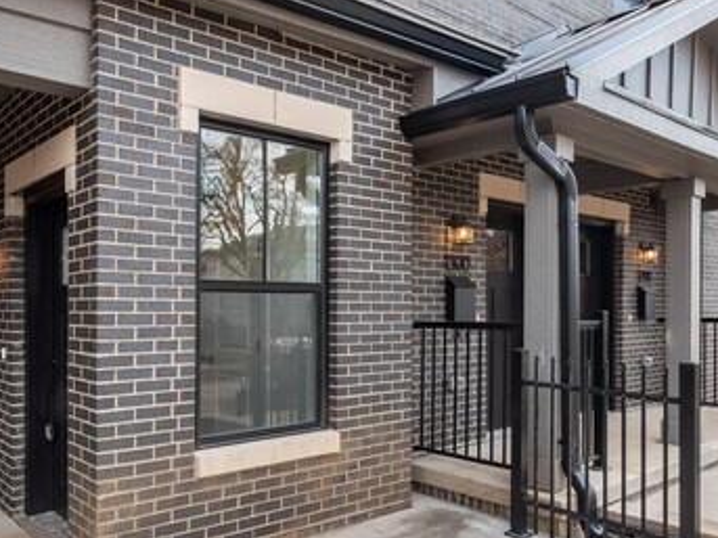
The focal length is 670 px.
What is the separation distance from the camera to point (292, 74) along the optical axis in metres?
4.64

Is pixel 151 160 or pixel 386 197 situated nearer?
pixel 151 160

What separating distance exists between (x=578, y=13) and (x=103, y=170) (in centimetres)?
630

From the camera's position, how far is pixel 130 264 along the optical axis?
3690mm

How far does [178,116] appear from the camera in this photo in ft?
13.1

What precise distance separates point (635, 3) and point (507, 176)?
3847 mm

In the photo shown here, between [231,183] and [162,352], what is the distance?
4.03 feet

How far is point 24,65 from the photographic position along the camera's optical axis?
355 centimetres

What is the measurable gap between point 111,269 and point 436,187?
3541 mm

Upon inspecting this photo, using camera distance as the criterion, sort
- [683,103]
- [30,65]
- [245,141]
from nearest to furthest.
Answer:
[30,65]
[245,141]
[683,103]

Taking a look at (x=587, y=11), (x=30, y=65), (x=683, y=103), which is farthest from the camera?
(x=587, y=11)

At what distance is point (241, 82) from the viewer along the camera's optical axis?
14.2ft

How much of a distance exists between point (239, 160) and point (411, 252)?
1.98m

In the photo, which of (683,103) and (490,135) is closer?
(490,135)

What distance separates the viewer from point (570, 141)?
523 cm

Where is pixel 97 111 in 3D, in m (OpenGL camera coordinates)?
(-1.45, 0.85, -3.67)

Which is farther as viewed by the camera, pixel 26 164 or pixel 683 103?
pixel 683 103

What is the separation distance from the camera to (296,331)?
4.64 m

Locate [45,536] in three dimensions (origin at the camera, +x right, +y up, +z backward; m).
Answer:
(-2.17, -1.85, -4.27)

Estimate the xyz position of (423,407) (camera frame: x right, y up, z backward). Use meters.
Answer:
(0.58, -1.29, -6.17)

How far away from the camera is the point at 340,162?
4861 mm

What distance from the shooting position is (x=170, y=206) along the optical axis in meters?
3.91

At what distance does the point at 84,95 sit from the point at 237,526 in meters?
2.76
